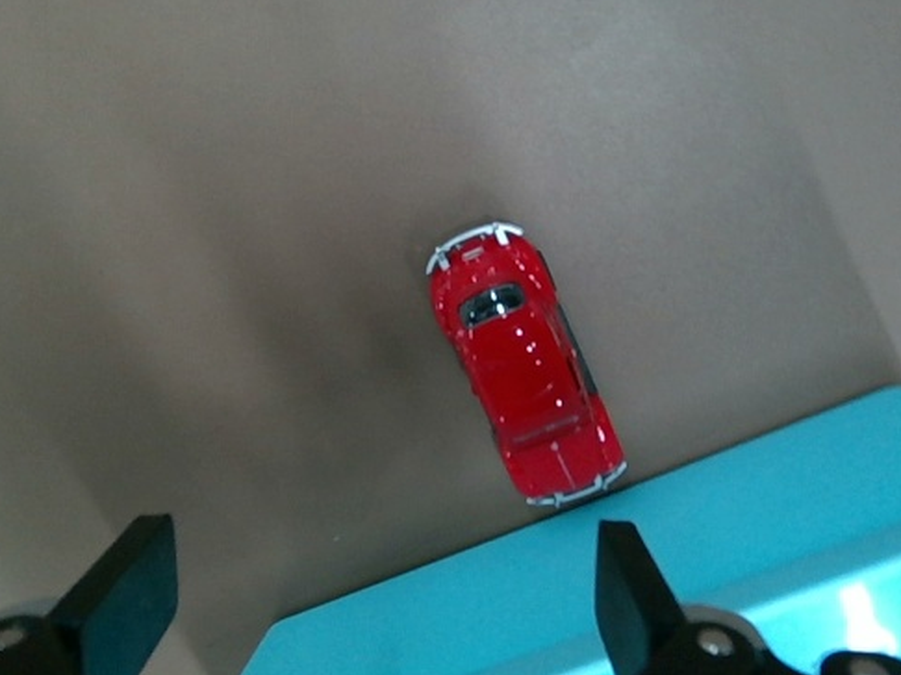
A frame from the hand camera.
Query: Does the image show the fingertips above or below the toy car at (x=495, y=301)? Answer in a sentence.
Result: In the image, the fingertips are below the toy car at (x=495, y=301).
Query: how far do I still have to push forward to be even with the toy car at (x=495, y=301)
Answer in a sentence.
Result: Projected onto the approach axis, the distance from the fingertips to the toy car at (x=495, y=301) comes to 9.7 centimeters.
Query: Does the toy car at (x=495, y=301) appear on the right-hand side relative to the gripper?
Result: yes
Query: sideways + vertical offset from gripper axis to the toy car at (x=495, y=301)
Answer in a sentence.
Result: Move the gripper 3.1 centimeters to the right and 4.0 centimeters up.
